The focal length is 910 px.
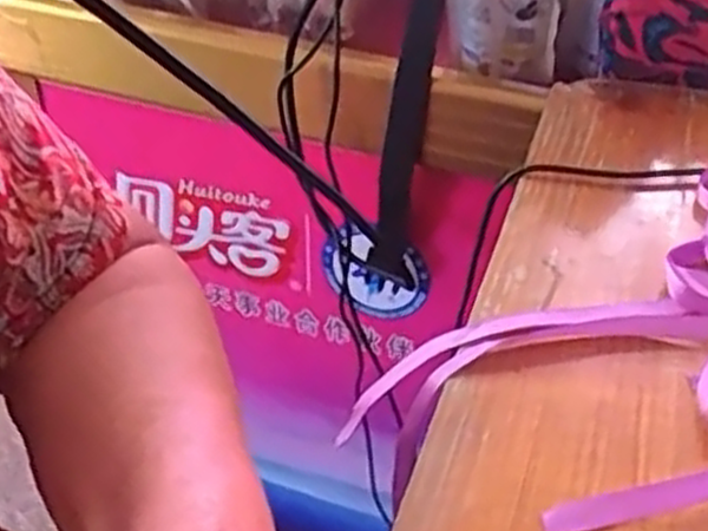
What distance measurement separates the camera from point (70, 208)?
0.305m

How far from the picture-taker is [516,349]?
359 millimetres

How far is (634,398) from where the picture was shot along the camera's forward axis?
12.81 inches

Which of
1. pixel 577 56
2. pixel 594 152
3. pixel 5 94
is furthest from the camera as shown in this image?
pixel 577 56

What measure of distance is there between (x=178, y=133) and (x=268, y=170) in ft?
0.280

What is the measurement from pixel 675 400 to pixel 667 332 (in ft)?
0.141

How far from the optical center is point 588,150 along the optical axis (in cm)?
47.4

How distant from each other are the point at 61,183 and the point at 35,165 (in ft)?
0.040

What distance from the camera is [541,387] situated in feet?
1.114

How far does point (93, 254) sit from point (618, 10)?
347 mm

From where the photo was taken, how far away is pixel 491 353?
14.13 inches

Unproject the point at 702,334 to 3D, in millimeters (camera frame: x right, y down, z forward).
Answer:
(138, 27, 352)

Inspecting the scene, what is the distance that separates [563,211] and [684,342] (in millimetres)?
128

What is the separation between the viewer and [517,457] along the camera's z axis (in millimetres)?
310

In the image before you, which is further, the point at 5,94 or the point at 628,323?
the point at 628,323

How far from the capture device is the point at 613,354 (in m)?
0.356

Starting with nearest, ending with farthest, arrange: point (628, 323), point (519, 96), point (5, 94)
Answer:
point (5, 94) < point (628, 323) < point (519, 96)

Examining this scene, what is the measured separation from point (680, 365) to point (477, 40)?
0.338 meters

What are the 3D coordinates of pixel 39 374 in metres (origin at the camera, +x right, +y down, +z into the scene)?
(-0.100, 0.035, 0.302)

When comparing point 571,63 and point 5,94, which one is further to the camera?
point 571,63

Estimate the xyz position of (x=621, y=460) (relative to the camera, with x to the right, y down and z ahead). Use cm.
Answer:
(9.0, 6.6, 30.2)

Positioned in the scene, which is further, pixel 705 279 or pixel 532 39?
pixel 532 39

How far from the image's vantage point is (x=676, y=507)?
0.285 m
